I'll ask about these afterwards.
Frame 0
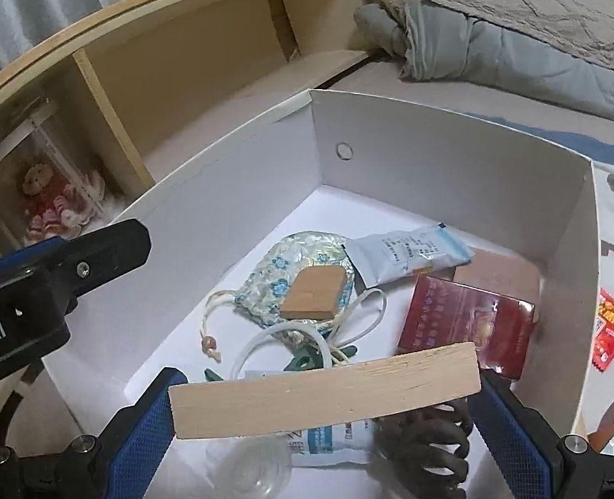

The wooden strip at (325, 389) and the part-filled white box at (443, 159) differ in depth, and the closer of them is the wooden strip.
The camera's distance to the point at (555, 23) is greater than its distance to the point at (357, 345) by 18cm.
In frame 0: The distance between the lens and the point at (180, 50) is 63cm.
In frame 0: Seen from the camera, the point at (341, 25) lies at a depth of 77cm.
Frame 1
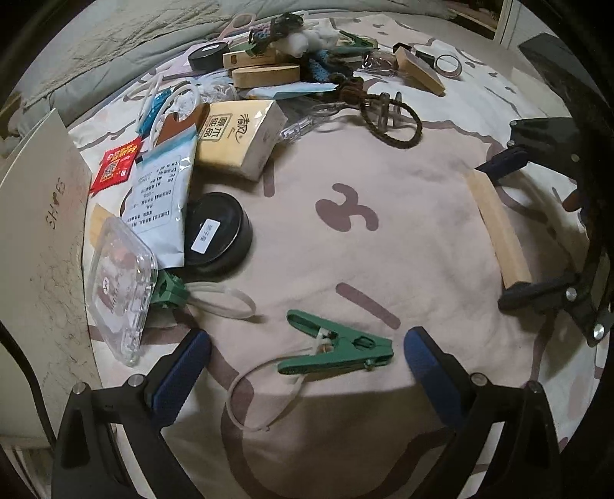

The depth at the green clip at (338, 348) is 10cm.
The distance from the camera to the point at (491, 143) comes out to 15cm.
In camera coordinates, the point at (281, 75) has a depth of 16cm.
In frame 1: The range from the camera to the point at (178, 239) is 11cm.
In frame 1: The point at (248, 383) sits 10cm from the camera.
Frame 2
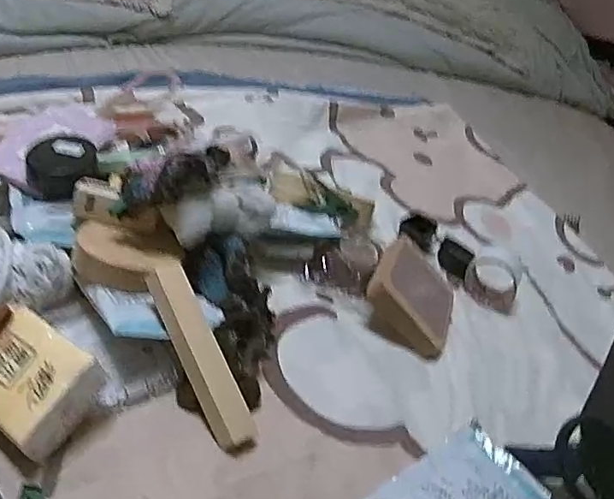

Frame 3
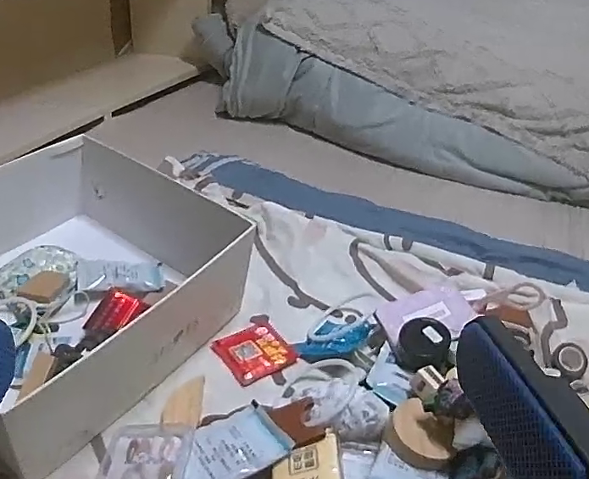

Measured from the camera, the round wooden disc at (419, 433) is 39cm away.
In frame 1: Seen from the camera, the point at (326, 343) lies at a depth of 11cm.
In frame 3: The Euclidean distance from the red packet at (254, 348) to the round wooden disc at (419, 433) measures 19cm.
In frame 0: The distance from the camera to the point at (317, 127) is 33cm.
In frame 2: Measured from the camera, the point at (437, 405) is 30cm away.
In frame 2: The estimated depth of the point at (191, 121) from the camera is 48cm.
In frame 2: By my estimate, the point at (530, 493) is 25cm from the camera.
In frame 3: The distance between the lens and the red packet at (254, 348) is 51cm.
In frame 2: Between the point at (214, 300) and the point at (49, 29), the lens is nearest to the point at (214, 300).
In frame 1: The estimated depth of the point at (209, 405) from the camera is 10cm.
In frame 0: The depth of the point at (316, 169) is 36cm.
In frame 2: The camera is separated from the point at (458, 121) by 67cm.
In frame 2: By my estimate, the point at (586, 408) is 15cm from the camera.
